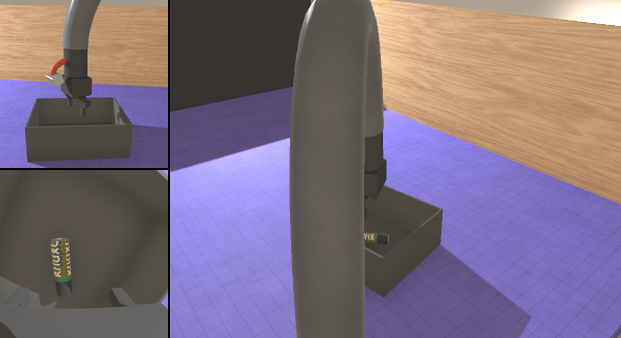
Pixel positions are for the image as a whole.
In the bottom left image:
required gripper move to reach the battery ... left by 0.8 centimeters, up by 0.2 centimeters, forward by 5.3 centimeters
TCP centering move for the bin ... right by 1.4 centimeters, up by 7.1 centimeters
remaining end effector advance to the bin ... 7.3 centimeters
